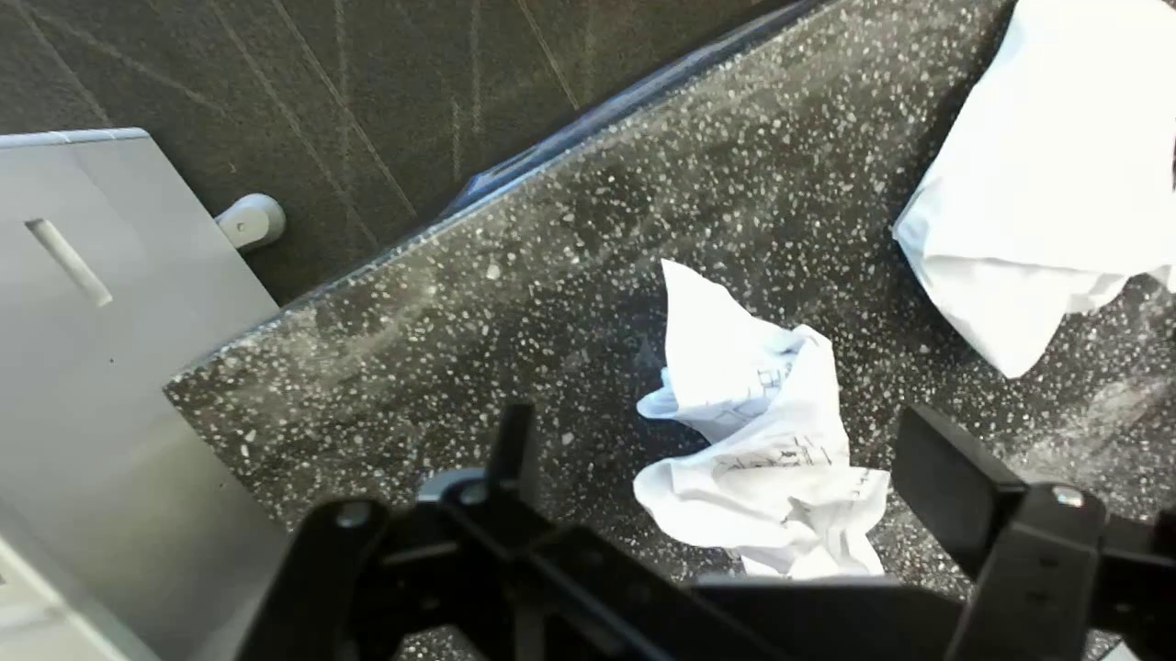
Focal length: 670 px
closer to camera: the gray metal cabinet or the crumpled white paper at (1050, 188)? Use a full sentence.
In the depth comparison of the gray metal cabinet and the crumpled white paper at (1050, 188), the closer one is the crumpled white paper.
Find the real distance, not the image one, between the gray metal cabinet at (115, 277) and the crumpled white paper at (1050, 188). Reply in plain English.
Straight-line distance, the gray metal cabinet at (115, 277) to the crumpled white paper at (1050, 188): 86.4 centimeters.
